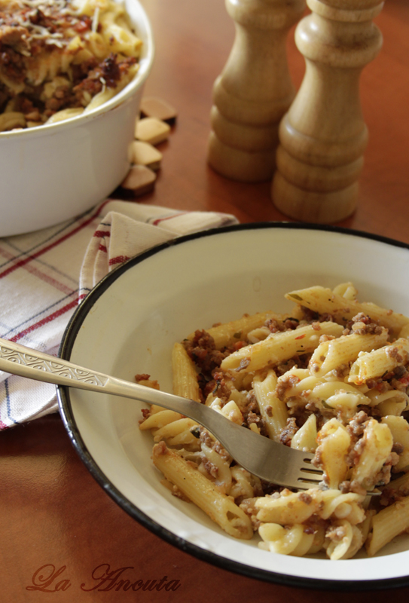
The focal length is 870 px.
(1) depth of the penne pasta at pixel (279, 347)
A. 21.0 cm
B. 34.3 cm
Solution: B. 34.3 cm
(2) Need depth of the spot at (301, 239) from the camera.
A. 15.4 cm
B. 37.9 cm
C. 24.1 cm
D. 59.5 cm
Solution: B. 37.9 cm
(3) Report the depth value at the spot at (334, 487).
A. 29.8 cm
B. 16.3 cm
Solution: A. 29.8 cm
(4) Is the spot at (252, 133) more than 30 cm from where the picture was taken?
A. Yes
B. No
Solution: A. Yes
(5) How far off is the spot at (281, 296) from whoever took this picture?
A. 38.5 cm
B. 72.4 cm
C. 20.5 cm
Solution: A. 38.5 cm
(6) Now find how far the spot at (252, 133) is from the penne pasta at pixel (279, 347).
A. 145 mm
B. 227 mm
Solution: A. 145 mm
